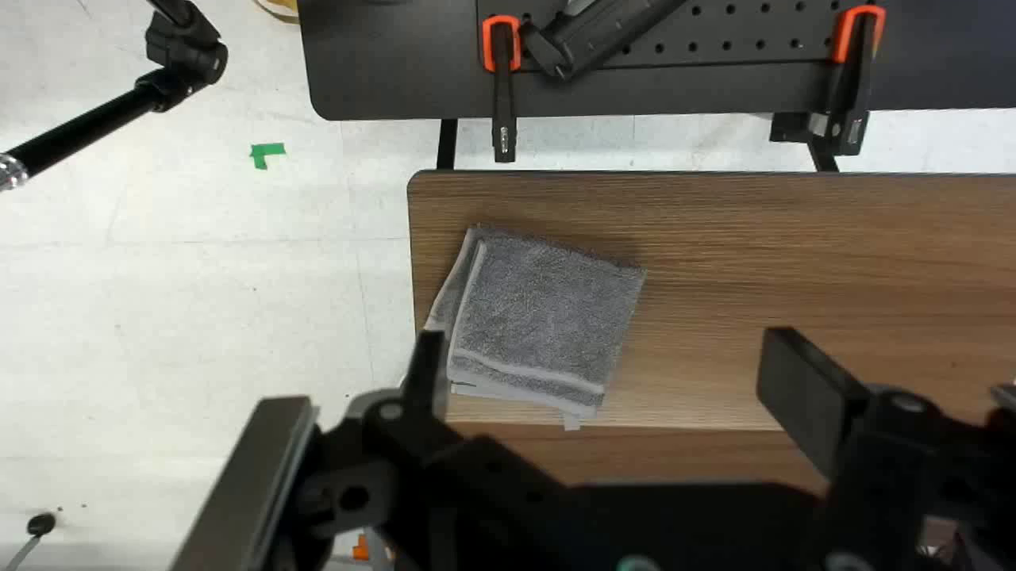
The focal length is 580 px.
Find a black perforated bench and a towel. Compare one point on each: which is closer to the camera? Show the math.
Black perforated bench: at (397, 72), depth ≈ 48.2 cm
Towel: at (548, 310), depth ≈ 55.1 cm
Comparison: 48.2 < 55.1
Closer to the camera: black perforated bench
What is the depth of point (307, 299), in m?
1.407
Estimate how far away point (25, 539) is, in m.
1.748
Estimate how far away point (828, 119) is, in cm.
46.3
